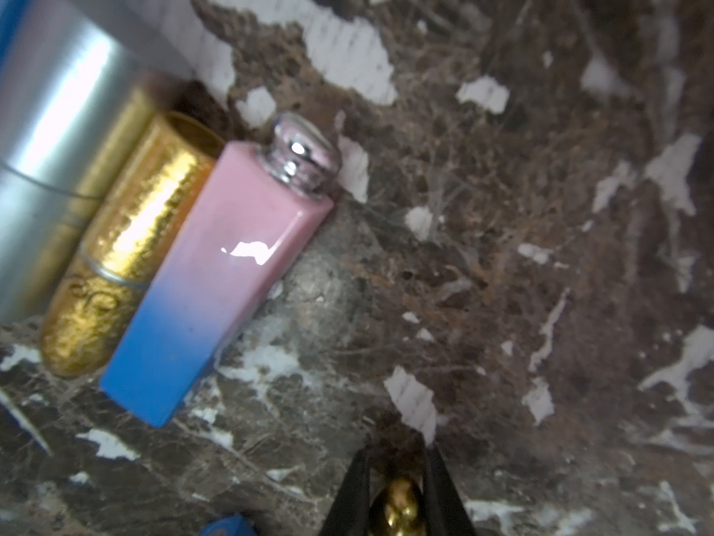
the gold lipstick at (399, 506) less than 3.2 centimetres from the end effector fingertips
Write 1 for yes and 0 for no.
1
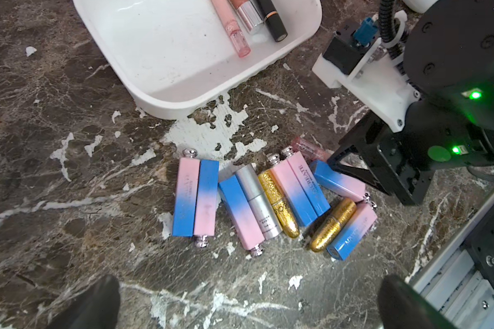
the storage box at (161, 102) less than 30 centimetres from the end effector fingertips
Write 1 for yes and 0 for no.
1
